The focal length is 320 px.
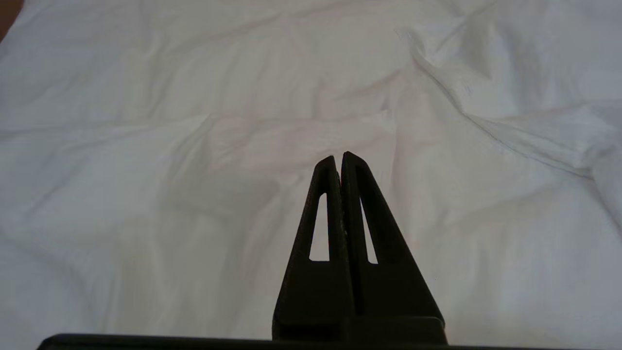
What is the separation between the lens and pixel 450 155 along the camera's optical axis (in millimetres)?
463

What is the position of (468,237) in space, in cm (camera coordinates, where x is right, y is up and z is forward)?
(19.3, -7.3, 38.8)

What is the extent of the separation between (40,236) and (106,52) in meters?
0.49

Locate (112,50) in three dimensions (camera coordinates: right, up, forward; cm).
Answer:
(-43.7, 27.8, 68.6)

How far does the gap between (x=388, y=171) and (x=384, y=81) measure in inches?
7.97

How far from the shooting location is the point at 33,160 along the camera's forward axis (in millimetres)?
415

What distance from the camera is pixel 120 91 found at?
0.60 m

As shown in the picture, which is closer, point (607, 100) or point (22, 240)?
point (22, 240)

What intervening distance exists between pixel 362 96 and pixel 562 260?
1.200 feet

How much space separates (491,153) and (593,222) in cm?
14.2

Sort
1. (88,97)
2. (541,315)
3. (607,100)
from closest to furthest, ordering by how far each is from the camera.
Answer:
(541,315)
(607,100)
(88,97)

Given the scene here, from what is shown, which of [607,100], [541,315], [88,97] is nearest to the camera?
[541,315]

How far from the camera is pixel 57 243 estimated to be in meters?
0.35

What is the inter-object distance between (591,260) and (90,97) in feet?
2.66

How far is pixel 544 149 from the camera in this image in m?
0.43

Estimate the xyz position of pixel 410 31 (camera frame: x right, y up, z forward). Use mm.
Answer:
(203, 303, 650)

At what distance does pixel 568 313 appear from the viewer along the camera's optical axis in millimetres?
337

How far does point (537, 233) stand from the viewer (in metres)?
0.38

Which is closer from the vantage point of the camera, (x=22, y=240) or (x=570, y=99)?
(x=22, y=240)

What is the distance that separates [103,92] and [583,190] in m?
0.79

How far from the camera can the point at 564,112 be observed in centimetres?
43.4

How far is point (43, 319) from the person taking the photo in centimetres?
31.2

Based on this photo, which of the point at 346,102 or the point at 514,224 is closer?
the point at 514,224
